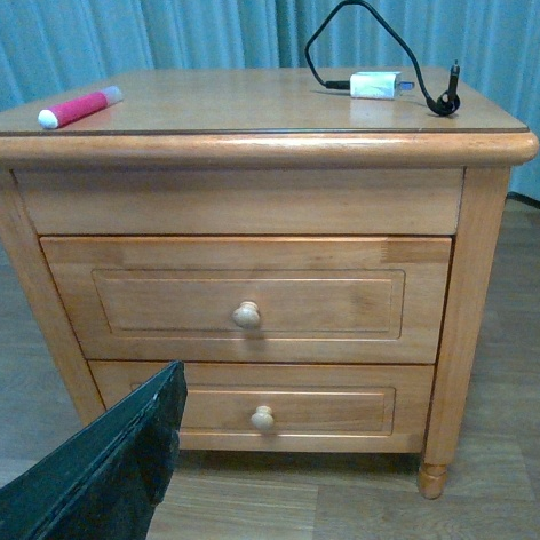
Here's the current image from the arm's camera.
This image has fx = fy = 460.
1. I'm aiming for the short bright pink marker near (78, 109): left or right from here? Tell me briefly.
Left, as far as I can tell.
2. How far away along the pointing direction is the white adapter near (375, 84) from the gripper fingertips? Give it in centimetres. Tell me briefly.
Still 40.8 cm.
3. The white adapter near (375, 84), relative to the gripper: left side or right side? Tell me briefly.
Should be right.
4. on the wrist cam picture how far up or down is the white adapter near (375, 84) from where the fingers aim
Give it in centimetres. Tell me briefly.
A correction of 0.5 cm up.
